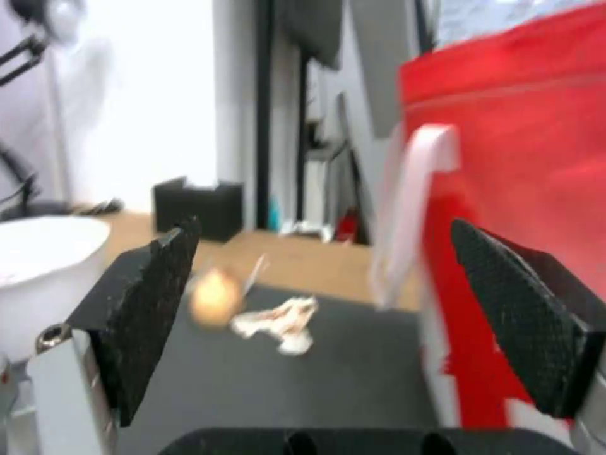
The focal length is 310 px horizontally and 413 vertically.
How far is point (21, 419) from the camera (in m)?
0.064
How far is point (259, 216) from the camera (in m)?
1.017
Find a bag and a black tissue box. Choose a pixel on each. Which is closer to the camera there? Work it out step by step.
Bag: pixel (504, 109), depth ~ 17.6 cm
Black tissue box: pixel (177, 201), depth ~ 76.8 cm
Compare the depths: 17.6 < 76.8
Closer to the camera: bag
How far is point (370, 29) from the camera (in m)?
1.699
